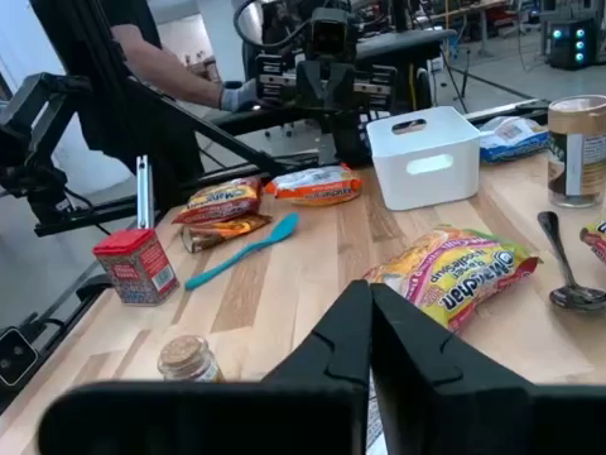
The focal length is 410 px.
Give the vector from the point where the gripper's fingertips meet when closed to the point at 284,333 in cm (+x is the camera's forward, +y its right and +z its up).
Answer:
(28.1, -3.5, -8.1)

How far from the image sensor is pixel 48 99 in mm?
741

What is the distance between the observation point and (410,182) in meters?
0.52

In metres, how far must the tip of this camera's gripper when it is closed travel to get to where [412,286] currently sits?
0.24

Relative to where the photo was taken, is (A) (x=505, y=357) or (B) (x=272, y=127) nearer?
(A) (x=505, y=357)

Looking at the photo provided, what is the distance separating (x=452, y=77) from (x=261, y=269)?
494.3 cm

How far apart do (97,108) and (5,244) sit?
3526 millimetres

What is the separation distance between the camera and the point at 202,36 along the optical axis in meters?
4.84

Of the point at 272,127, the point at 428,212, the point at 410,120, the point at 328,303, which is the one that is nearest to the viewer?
the point at 328,303

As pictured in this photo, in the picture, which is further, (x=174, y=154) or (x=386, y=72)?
(x=174, y=154)

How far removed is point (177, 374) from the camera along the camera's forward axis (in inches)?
12.08

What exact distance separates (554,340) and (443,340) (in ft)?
0.94

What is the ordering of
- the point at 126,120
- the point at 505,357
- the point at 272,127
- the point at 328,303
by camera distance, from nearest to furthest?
the point at 505,357
the point at 328,303
the point at 126,120
the point at 272,127

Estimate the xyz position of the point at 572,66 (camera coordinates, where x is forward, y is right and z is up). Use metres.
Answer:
(4.021, 2.789, 1.666)

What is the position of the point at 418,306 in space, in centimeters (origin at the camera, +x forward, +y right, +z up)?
(32.2, 9.3, -6.3)

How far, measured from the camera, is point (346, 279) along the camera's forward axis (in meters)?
0.44

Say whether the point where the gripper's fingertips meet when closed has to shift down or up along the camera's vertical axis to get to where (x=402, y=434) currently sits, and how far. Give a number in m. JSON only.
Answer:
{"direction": "down", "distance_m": 0.018}

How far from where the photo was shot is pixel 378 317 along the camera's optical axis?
8.3 centimetres

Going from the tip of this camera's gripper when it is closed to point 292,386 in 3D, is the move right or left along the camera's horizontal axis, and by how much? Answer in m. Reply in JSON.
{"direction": "left", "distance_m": 0.019}

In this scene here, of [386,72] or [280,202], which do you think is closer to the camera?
[386,72]

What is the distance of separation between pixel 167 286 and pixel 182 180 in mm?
350

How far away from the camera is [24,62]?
11.804ft

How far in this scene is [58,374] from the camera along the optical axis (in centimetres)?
42.5

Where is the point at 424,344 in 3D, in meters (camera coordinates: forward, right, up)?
(0.068, 0.021, -0.020)

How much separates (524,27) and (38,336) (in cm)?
660.4

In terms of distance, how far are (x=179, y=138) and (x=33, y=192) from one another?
0.29 meters

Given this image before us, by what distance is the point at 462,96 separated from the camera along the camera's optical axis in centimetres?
403.4
